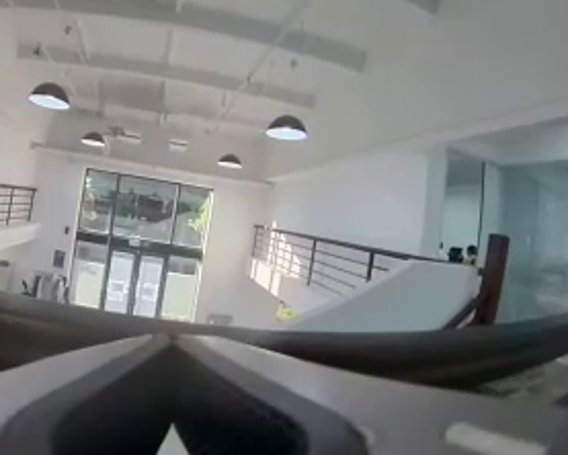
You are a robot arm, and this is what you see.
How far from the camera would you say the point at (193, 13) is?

Roughly 2.8 m

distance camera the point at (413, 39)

Roughly 3.0 m

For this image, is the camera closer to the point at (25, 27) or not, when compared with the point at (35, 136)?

Yes

